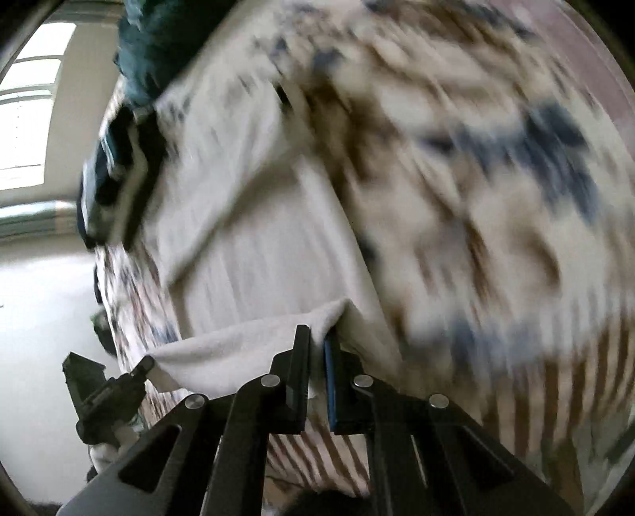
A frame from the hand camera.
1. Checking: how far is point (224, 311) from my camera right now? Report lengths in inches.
Roughly 11.4 inches
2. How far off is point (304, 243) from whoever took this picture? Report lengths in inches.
Roughly 8.6 inches
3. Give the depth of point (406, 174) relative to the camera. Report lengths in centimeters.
Roughly 17.2 centimeters
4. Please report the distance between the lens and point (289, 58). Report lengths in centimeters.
Roughly 21.3 centimeters
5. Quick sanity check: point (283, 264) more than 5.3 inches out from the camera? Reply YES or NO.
YES
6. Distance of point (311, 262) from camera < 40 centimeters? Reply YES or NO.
YES
